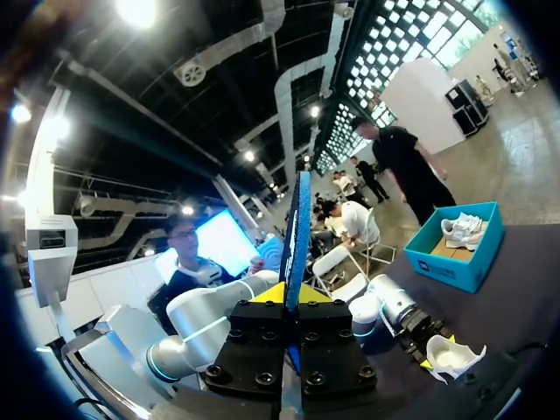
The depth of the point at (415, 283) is 62cm.
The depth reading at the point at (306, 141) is 807cm.
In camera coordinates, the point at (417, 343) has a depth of 31cm.
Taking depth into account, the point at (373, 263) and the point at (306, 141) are 697cm apart.
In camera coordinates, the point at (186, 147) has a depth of 467cm.
